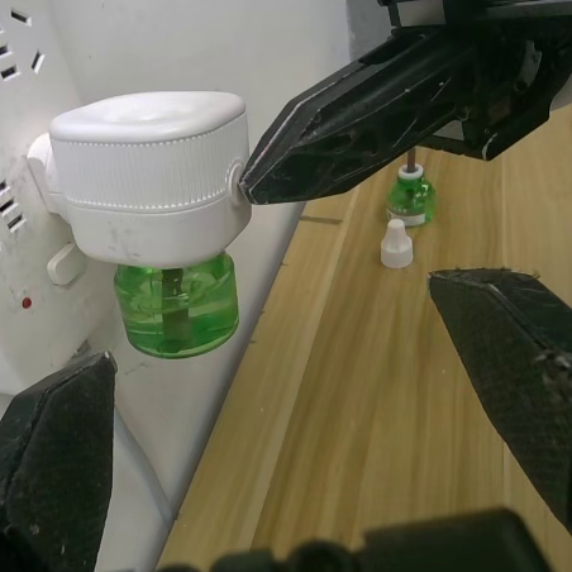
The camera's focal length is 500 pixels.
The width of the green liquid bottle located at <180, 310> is 38 millimetres.
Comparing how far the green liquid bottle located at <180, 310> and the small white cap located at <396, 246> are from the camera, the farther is the small white cap.
